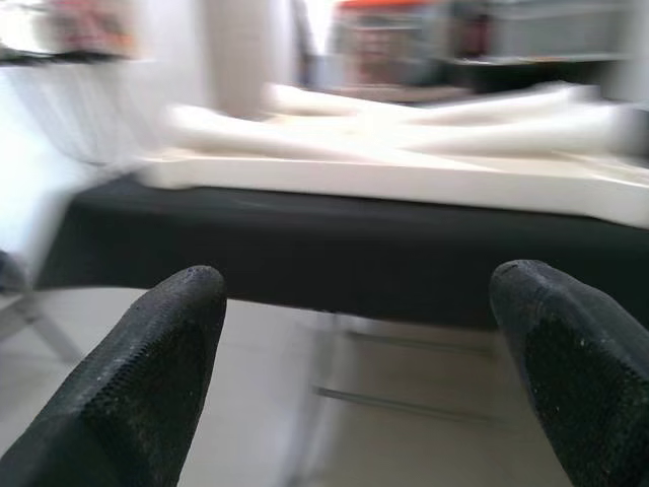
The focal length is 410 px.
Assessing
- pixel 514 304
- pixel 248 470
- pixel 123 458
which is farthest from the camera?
pixel 248 470

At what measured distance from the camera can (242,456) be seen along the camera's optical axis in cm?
87.7

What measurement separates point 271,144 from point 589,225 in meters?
0.31

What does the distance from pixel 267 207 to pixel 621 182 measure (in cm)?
30.6

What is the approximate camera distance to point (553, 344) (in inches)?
2.94

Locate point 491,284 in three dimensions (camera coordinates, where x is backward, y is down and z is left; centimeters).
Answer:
(-10.2, 1.2, -4.2)

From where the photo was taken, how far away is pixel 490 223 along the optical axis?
0.34 metres

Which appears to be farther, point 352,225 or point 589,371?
point 352,225

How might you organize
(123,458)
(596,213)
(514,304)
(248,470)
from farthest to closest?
(248,470) > (596,213) > (514,304) > (123,458)

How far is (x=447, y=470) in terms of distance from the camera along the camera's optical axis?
0.83 m

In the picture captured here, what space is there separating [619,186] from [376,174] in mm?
195

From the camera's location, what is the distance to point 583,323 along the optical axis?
6.8 centimetres

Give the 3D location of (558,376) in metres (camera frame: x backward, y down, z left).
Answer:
(-0.074, 0.025, -0.042)

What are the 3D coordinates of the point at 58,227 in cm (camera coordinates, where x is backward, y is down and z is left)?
(-43.6, -1.1, 28.0)

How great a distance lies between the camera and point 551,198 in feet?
1.12

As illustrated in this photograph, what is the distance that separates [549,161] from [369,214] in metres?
0.17

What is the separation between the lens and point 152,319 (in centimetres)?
7.1

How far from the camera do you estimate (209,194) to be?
1.455 ft

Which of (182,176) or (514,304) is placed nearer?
(514,304)

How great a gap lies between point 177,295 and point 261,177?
360 millimetres

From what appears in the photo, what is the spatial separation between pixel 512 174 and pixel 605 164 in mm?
82

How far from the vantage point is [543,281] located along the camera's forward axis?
0.270 ft

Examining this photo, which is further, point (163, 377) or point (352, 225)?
point (352, 225)
